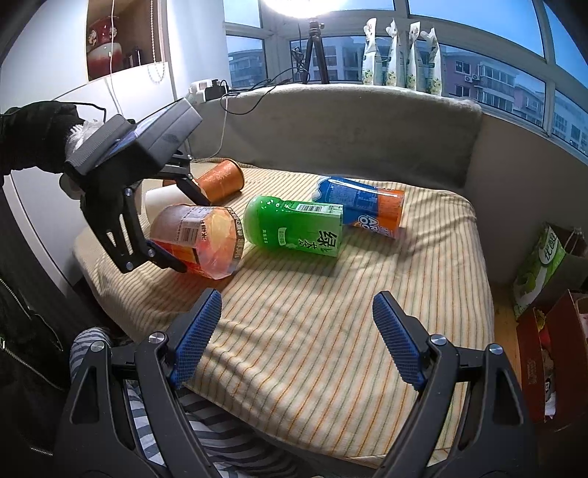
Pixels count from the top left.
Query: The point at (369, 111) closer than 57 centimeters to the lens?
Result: yes
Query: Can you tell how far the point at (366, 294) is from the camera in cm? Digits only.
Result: 22.2
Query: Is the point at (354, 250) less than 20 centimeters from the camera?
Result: no
